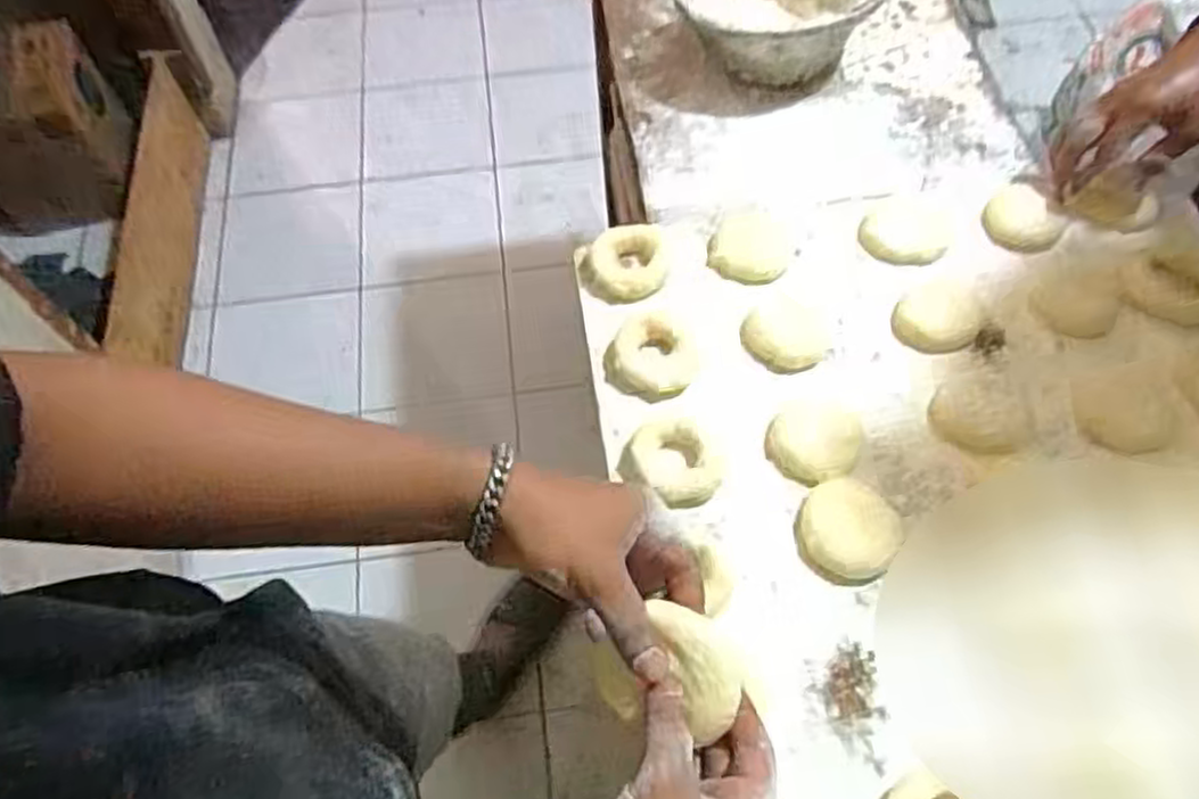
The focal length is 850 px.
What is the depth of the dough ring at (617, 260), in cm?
75.7
